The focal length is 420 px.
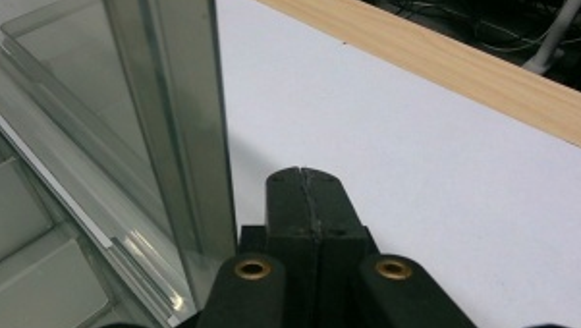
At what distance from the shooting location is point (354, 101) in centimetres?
24.3

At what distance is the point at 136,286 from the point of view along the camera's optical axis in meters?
0.10

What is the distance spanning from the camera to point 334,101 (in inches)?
9.53

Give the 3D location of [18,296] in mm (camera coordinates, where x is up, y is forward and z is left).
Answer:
(-37, 111, 76)

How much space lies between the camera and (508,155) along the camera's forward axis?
0.716 feet

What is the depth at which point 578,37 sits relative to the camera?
1489 mm

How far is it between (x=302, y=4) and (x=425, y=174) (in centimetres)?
22.2

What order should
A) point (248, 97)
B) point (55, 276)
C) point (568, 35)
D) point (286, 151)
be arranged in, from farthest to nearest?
point (568, 35), point (248, 97), point (286, 151), point (55, 276)

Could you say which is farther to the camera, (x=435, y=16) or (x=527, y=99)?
(x=435, y=16)

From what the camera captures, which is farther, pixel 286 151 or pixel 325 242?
pixel 286 151

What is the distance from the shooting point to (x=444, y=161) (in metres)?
0.21

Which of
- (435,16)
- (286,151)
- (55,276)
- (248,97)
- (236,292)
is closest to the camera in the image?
(236,292)

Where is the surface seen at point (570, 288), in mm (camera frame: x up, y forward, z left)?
(-49, 168, -109)

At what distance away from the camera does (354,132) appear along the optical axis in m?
0.22

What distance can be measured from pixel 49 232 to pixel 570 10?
1.56 meters

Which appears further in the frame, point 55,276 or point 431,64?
point 431,64

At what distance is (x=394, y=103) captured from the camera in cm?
24.4

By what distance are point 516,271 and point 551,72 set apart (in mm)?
1545

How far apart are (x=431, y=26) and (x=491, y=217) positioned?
5.249 ft

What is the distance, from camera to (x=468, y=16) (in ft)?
5.49

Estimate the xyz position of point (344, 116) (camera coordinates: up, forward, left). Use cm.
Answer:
(2.6, 23.3, -2.9)

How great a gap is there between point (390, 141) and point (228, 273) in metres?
0.17

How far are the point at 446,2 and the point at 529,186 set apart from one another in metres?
1.77
